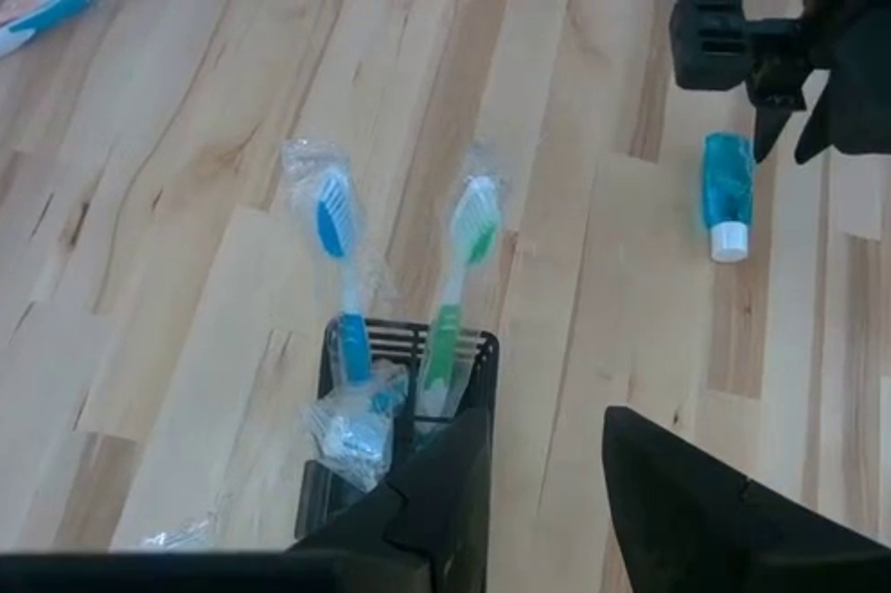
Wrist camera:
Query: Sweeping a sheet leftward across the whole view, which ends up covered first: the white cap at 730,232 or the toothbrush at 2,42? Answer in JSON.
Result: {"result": "the white cap"}
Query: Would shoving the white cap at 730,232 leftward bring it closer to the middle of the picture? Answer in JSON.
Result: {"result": "yes"}
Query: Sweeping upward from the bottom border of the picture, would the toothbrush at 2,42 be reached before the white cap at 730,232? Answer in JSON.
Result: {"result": "no"}
